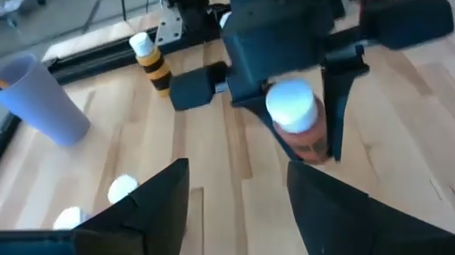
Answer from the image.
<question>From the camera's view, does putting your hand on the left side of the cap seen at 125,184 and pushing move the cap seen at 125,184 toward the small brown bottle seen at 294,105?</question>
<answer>yes</answer>
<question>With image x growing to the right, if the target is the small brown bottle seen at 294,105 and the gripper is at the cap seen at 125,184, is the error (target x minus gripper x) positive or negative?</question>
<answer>positive</answer>
